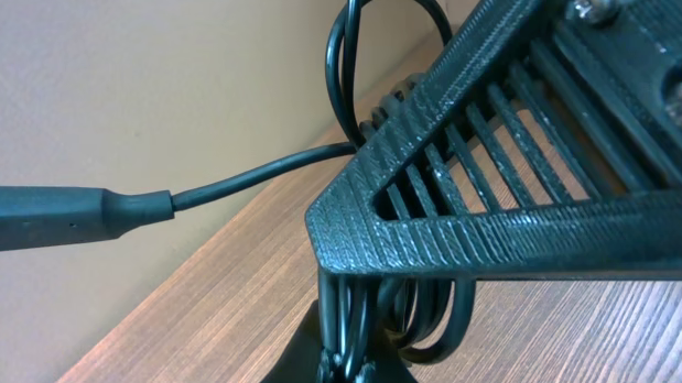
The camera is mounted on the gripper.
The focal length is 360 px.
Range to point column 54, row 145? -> 0.441 metres
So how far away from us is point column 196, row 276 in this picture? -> 0.559 metres
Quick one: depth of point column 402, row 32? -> 0.793 metres
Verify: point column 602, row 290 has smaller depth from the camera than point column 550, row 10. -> no
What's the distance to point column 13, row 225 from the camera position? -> 0.079 metres
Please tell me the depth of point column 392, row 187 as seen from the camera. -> 0.071 metres
